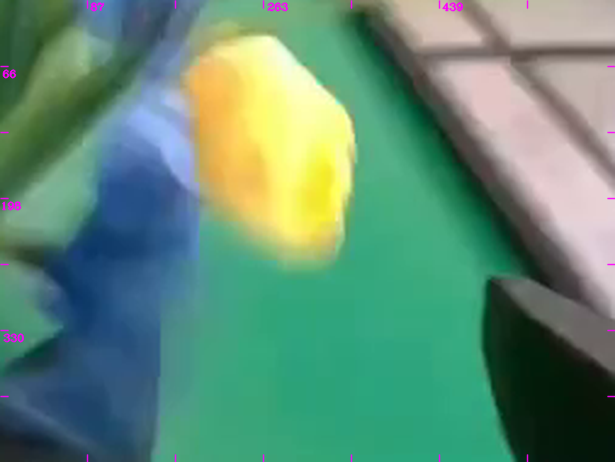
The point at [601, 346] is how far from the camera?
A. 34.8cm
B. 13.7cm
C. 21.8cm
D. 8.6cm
D
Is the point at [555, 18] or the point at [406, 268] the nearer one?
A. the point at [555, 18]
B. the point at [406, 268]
B
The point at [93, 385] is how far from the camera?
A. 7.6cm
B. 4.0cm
A
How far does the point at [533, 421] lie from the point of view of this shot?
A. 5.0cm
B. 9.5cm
B
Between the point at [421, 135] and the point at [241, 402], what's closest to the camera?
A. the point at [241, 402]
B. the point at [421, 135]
A
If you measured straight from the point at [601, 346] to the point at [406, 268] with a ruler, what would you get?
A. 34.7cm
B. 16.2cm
A
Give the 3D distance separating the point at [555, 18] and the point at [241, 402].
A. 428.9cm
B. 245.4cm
B
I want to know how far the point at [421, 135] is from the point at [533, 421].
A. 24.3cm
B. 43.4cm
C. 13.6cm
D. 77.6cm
B
